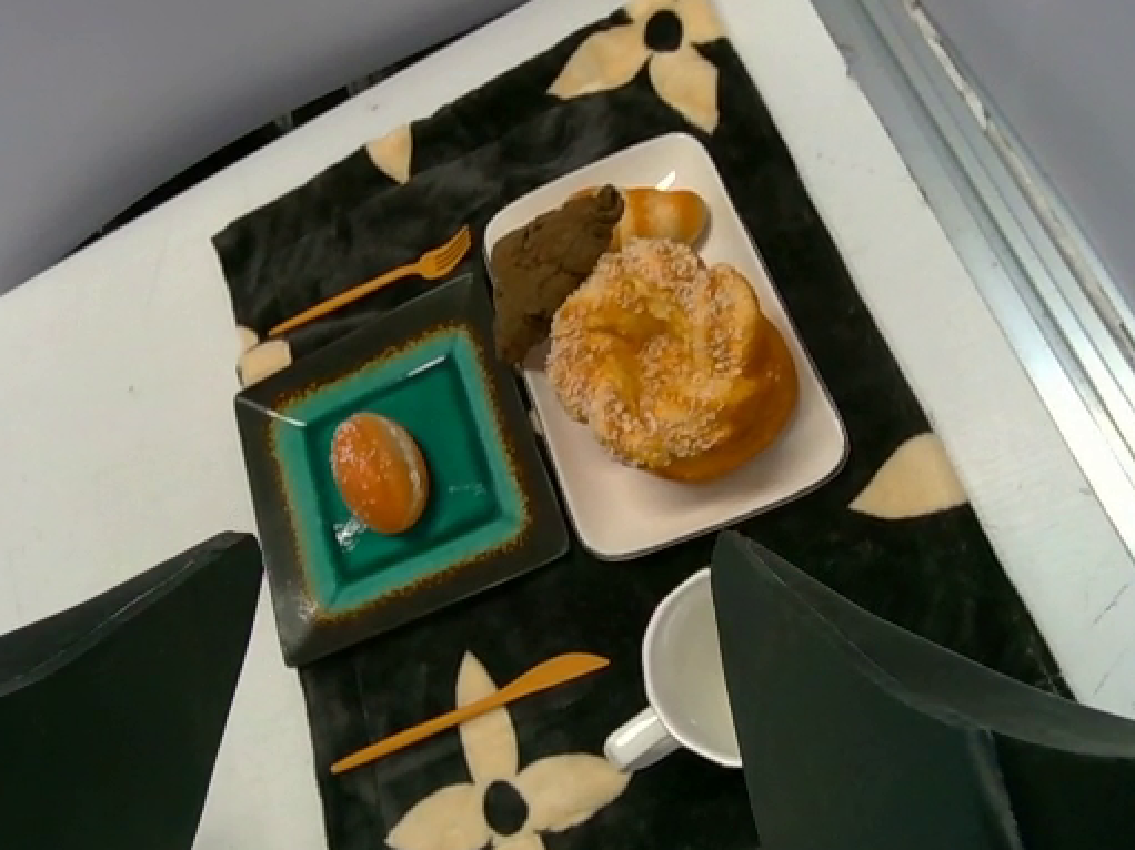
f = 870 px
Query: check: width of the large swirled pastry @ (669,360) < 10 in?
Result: Yes.
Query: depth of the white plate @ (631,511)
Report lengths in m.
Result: 0.501 m, roughly.
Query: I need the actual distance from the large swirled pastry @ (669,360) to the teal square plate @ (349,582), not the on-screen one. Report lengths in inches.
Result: I'd say 10.1 in.
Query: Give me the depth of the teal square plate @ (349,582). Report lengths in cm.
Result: Roughly 56.6 cm.
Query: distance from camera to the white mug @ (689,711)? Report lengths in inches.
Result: It's roughly 14.9 in from the lens.
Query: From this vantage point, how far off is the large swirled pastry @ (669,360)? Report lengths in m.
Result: It's about 0.455 m away.
